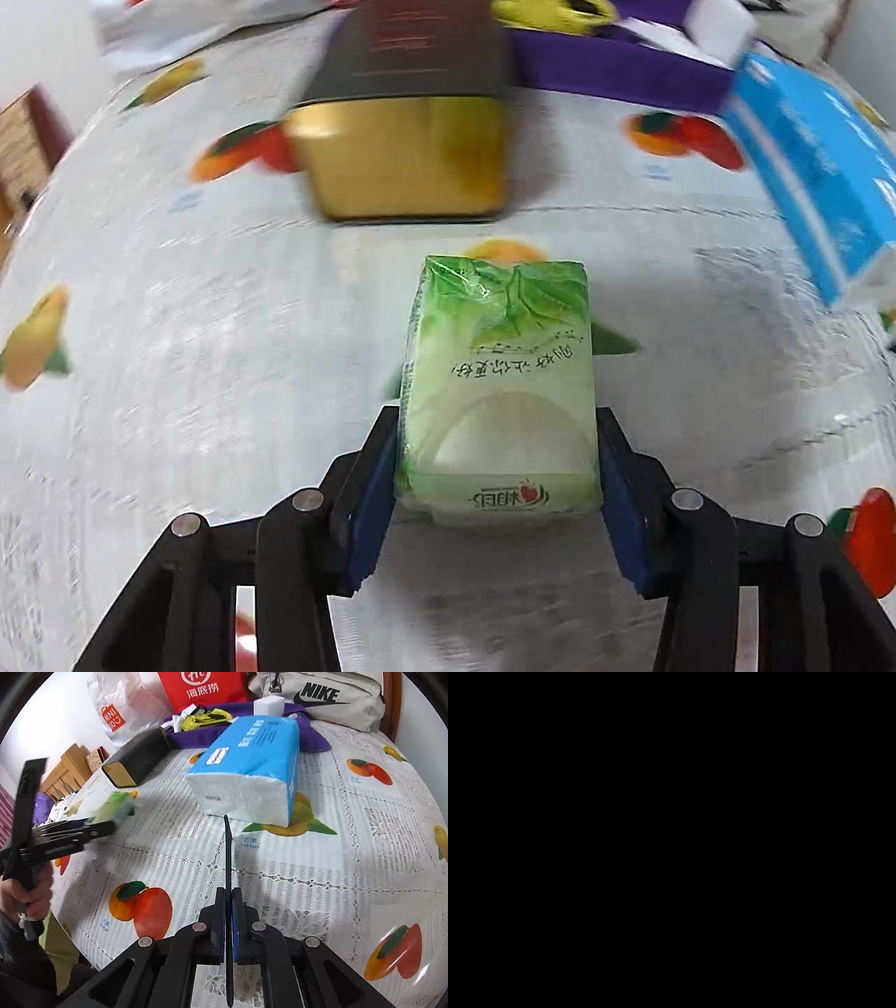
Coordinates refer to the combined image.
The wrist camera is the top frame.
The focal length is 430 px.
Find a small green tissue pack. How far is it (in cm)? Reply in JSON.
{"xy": [497, 376], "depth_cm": 10.8}
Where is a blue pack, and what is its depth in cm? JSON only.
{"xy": [837, 177], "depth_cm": 14.8}
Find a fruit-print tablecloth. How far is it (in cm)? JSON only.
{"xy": [154, 382], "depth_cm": 12.8}
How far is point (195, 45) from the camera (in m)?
0.263
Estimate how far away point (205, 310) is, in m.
0.147
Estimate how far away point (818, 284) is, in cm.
17.2
